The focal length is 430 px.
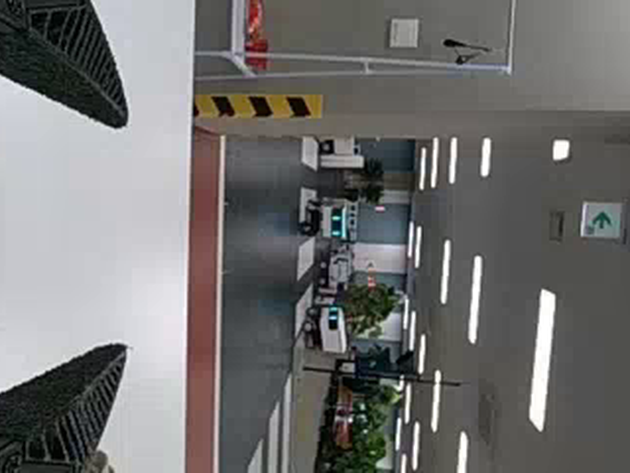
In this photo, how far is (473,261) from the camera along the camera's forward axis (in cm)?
652.5

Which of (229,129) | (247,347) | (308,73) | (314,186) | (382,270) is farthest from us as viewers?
(382,270)

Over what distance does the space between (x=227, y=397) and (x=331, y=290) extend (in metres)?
5.753

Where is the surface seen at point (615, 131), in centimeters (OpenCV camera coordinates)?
(153.8, -54.1, 222.8)

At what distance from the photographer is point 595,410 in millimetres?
3032

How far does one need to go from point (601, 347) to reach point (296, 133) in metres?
2.552

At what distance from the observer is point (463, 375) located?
6617 millimetres

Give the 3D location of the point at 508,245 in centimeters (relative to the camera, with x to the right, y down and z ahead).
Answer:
(224.0, 10.2, 501.5)

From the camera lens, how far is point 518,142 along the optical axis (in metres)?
4.818

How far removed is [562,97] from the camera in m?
1.868

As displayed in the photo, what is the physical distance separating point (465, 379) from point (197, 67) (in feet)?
20.001

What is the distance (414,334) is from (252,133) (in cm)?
850.9

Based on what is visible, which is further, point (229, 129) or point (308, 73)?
point (229, 129)

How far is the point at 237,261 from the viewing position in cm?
366.8

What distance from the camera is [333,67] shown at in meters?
1.948

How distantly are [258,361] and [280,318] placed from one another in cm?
102.0

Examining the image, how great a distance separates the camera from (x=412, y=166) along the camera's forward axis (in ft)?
35.481

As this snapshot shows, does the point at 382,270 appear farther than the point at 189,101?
Yes

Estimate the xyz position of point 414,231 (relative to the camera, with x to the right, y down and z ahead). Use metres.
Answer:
(2.388, -0.120, 10.403)

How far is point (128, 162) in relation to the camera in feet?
1.377

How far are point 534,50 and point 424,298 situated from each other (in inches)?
344.06

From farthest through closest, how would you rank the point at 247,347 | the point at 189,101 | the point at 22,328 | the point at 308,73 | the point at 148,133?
the point at 247,347
the point at 308,73
the point at 189,101
the point at 148,133
the point at 22,328
